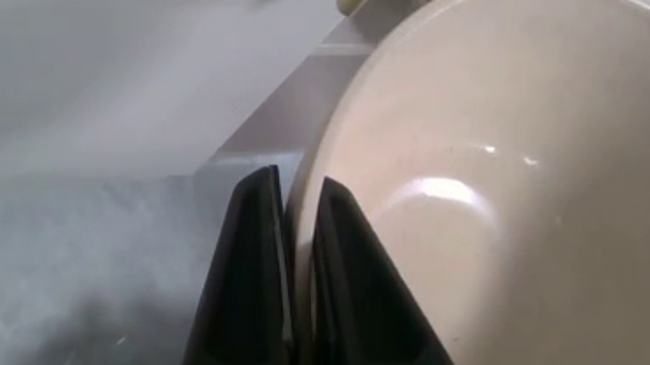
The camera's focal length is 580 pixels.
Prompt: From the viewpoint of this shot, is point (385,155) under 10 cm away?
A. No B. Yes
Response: A. No

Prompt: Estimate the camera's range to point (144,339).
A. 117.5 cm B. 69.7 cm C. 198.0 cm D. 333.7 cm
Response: B. 69.7 cm

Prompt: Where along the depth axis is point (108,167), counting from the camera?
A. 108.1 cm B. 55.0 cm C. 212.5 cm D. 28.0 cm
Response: B. 55.0 cm

